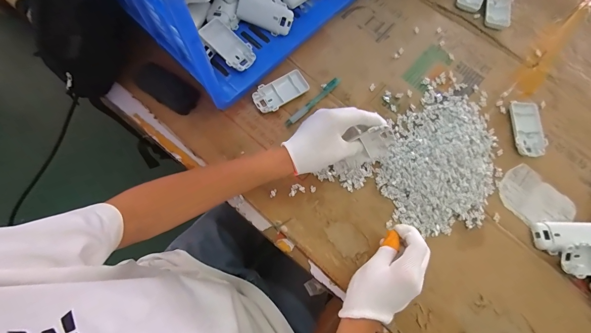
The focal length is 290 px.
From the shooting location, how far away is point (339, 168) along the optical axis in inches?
18.48

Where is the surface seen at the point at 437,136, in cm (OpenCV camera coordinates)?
(23.1, -5.0, 47.0)

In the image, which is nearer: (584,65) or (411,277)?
(411,277)

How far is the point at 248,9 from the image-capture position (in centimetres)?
49.8

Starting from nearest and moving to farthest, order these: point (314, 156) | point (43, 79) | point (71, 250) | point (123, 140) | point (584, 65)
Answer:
point (71, 250) < point (314, 156) < point (584, 65) < point (123, 140) < point (43, 79)

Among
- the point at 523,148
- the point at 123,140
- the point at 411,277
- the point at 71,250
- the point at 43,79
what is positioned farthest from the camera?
the point at 43,79

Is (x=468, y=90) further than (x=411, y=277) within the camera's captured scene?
Yes

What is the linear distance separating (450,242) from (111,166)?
976mm

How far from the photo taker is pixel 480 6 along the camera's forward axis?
0.557 meters

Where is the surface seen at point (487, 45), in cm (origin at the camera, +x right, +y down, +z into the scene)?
(35.9, -22.6, 53.9)

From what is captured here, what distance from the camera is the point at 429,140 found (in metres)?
0.468

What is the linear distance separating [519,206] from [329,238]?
30.4cm

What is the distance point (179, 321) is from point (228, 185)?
0.176 meters

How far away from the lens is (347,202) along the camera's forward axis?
45.8 cm

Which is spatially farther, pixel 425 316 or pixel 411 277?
pixel 425 316

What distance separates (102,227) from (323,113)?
0.301 metres

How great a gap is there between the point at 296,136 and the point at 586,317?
19.29 inches

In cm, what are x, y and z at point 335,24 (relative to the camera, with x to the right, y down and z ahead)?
(7.6, -26.8, 54.4)

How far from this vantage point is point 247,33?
1.669 feet

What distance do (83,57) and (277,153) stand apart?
1.176ft

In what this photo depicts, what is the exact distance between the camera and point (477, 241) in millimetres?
439

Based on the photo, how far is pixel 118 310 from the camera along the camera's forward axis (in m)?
0.296

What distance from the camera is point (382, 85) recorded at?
50.9cm
